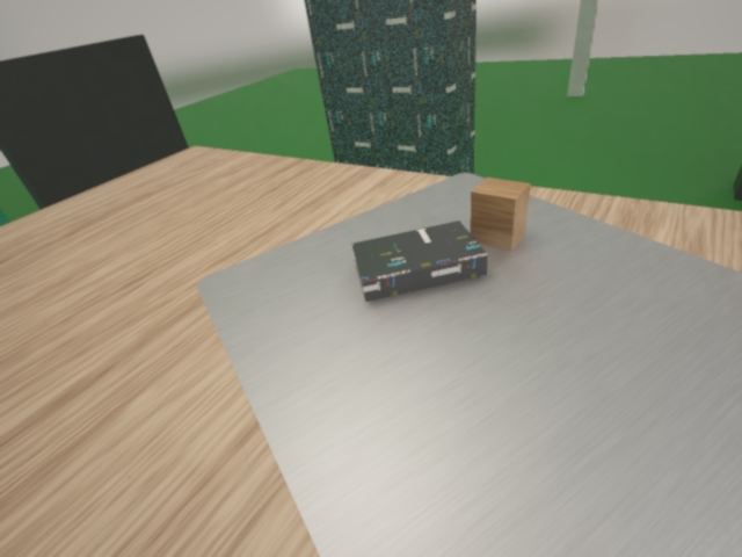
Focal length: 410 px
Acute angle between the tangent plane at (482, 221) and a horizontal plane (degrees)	90
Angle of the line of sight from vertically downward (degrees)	54
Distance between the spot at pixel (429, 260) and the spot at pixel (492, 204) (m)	0.074
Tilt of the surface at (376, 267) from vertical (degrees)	90
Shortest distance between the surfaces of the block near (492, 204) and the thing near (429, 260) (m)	0.007
